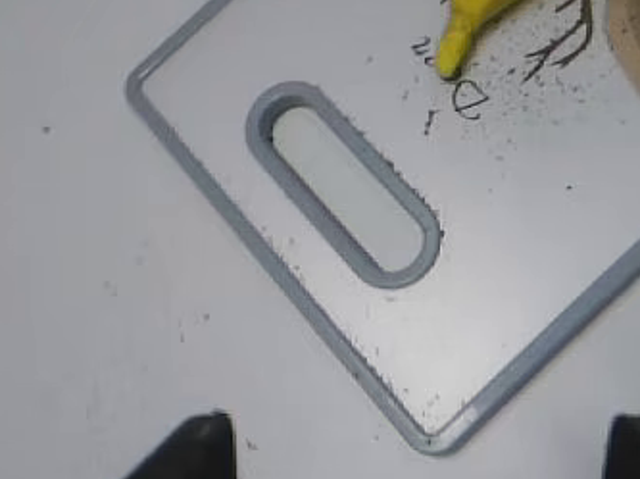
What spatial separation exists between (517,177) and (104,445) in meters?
0.21

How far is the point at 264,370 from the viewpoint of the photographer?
0.40 m

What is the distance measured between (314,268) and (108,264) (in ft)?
0.33

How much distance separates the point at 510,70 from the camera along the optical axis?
38.9 centimetres

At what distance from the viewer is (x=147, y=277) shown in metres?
0.42

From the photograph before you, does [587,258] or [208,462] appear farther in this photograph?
[587,258]

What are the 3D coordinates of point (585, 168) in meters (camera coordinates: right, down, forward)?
(0.106, -0.028, 0.368)

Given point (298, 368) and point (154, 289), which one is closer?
point (298, 368)

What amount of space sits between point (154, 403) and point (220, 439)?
1.005 feet

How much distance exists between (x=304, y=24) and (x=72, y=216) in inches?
5.44

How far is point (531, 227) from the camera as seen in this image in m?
0.37

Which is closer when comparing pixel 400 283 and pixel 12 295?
pixel 400 283

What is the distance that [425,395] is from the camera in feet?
1.20

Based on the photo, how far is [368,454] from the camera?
14.73 inches

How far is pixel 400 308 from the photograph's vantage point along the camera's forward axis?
1.242 feet

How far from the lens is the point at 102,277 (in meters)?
0.43

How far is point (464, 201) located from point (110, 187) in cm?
16.6

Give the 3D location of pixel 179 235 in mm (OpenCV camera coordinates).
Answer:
(-62, -2, 425)

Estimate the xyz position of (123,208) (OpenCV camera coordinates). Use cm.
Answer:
(-8.8, -1.4, 43.8)

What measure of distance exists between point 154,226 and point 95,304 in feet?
0.14

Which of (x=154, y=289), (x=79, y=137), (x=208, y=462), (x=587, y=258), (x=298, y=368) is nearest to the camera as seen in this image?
(x=208, y=462)

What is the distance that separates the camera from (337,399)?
383mm

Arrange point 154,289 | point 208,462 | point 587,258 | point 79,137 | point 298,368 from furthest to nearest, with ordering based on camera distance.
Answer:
1. point 79,137
2. point 154,289
3. point 298,368
4. point 587,258
5. point 208,462
